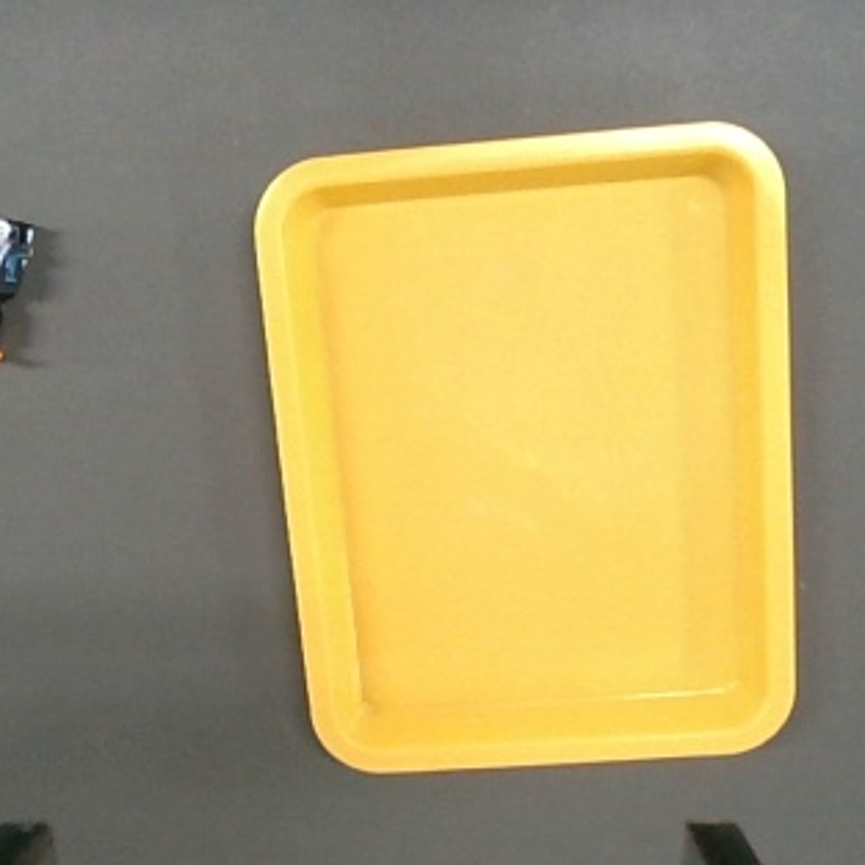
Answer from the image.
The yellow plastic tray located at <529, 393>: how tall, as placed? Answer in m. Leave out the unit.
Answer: 0.030
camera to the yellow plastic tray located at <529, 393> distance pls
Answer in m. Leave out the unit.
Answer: 0.576
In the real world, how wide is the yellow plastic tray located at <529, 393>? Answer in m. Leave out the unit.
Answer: 0.263
